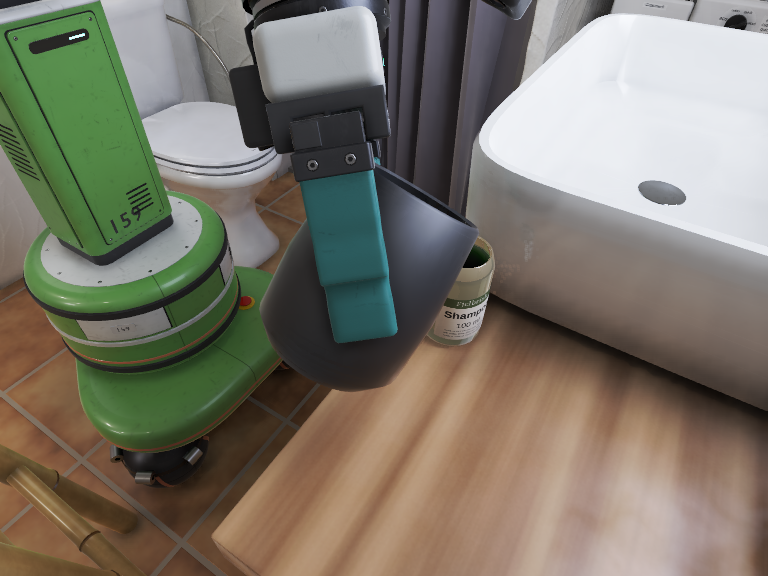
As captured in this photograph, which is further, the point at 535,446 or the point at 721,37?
the point at 721,37

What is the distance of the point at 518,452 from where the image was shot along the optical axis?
31.1cm

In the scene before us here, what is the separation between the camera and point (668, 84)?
24.53 inches

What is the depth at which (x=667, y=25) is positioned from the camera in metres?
0.597

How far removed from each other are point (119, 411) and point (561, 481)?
0.946 metres

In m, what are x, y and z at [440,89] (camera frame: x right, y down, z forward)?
(0.169, -0.595, 1.430)

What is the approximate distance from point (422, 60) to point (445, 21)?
6.25 inches

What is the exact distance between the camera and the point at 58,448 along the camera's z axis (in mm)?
1185

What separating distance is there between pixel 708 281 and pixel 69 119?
88.1cm

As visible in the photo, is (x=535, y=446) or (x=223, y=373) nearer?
(x=535, y=446)

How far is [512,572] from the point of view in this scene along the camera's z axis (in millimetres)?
261

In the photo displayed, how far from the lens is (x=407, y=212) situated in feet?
0.695

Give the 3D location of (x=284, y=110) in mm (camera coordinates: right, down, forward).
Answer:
(-40, -72, 193)

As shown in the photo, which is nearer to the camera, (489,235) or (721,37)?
(489,235)

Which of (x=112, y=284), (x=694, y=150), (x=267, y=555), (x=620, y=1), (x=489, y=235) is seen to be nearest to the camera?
(x=267, y=555)

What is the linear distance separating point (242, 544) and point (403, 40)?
1387 mm

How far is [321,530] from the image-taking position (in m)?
0.274

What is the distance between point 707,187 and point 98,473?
1330 mm

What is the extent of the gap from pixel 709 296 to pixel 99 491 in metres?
1.279

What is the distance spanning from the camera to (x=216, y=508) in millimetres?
1091

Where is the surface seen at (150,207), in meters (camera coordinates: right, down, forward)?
(-0.466, -0.161, 0.952)

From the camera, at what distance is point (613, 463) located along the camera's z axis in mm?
307

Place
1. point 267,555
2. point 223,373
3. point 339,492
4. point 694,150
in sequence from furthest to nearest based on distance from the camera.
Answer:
point 223,373, point 694,150, point 339,492, point 267,555
